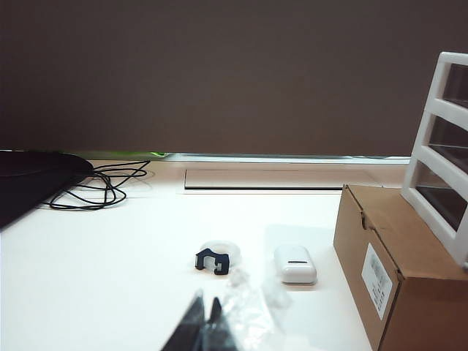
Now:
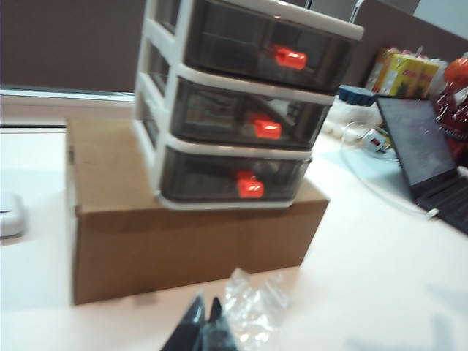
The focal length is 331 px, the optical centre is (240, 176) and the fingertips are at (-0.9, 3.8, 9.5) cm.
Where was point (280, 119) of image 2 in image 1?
out of view
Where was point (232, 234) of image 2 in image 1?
out of view
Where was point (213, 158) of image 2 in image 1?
out of view
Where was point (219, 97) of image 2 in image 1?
out of view
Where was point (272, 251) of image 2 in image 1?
out of view
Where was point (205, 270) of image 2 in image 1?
out of view
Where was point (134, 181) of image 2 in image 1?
[433, 250]
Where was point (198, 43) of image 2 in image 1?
out of view
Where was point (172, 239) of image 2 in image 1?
out of view
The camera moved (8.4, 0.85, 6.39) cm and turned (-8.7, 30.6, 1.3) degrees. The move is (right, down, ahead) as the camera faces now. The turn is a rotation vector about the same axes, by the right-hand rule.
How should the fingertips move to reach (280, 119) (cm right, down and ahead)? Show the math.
In image 1: out of view, so can't triangulate
Estimated depth: about 26.9 cm
Right of the camera = (x - centre x) * depth / focal length = (280 - 240) * 26.9 / 331 = 3.3 cm
Down from the camera = (y - centre y) * depth / focal length = (119 - 176) * 26.9 / 331 = -4.6 cm
Offset = (right, down, depth) - fingertips = (3.3, -4.6, 26.9) - (-0.9, 3.8, 9.5) = (4.2, -8.4, 17.4) cm
Between the fingers? no
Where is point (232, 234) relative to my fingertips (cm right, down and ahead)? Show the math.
In image 1: out of view, so can't triangulate
Estimated depth: about 31.4 cm
Right of the camera = (x - centre x) * depth / focal length = (232 - 240) * 31.4 / 331 = -0.8 cm
Down from the camera = (y - centre y) * depth / focal length = (234 - 176) * 31.4 / 331 = 5.5 cm
Offset = (right, down, depth) - fingertips = (-0.8, 5.5, 31.4) - (-0.9, 3.8, 9.5) = (0.1, 1.7, 21.9) cm
Between the fingers? no
